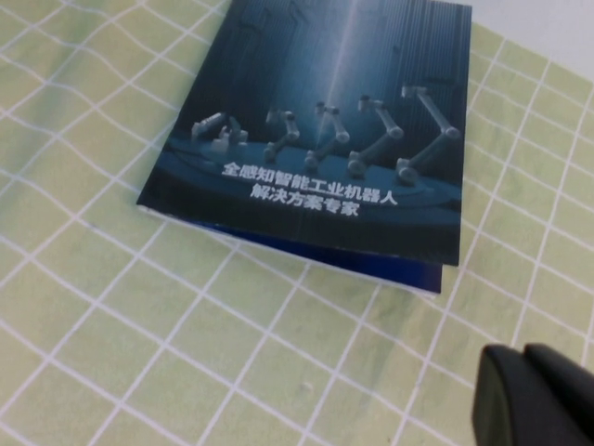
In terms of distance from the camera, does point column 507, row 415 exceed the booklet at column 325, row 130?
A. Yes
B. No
B.

